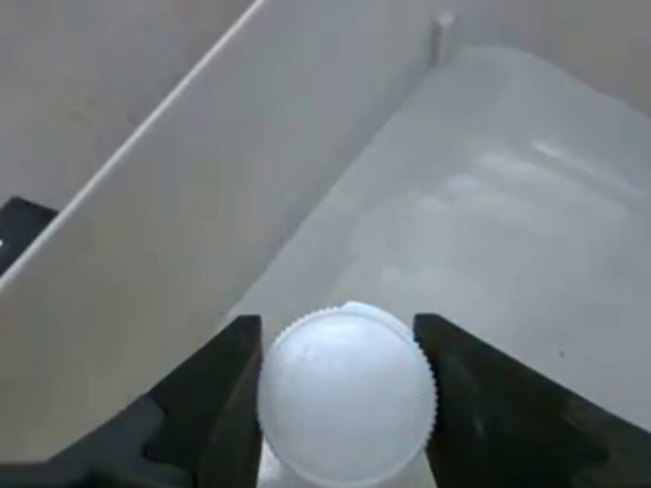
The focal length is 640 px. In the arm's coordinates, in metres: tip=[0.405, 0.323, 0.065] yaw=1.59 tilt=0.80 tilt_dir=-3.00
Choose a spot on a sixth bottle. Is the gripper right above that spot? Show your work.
Sixth bottle: pixel (345, 396)
Going straight down, the gripper lands at: (347, 345)
Gap right in the image ≈ 0.001 m
Gap up in the image ≈ -0.012 m
Image right, in the arm's axes = (cos(yaw), sin(yaw)) = (cos(1.59), sin(1.59)) = (-0.019, 1.000)
Image up, in the arm's axes = (-sin(yaw), cos(yaw)) = (-1.000, -0.019)
Move = gap right × image right + gap up × image up = 0.001 × (-0.019, 1.000) + (-0.012) × (-1.000, -0.019) = (0.012, 0.001) m
Goal = tip + move = (0.405, 0.323) + (0.012, 0.001) = (0.417, 0.324) m
Length of the move = √(0.012² + 0.001²) = 0.012 m
Lined up (within 0.02 m)? 0.012 < 0.02, so yes
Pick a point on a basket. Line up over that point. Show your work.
Basket: pixel (600, 270)
Going straight down, the gripper lands at: (347, 345)
Gap right in the image ≈ 0.065 m
Gap up in the image ≈ 0.032 m
Image right, in the arm's axes = (cos(yaw), sin(yaw)) = (cos(1.59), sin(1.59)) = (-0.019, 1.000)
Image up, in the arm's axes = (-sin(yaw), cos(yaw)) = (-1.000, -0.019)
Move = gap right × image right + gap up × image up = 0.065 × (-0.019, 1.000) + 0.032 × (-1.000, -0.019) = (-0.033, 0.064) m
Goal = tip + move = (0.405, 0.323) + (-0.033, 0.064) = (0.372, 0.387) m
Length of the move = √((-0.033)² + 0.064²) = 0.072 m
Lined up already (within 0.02 m)? 0.072 ≥ 0.02, so no
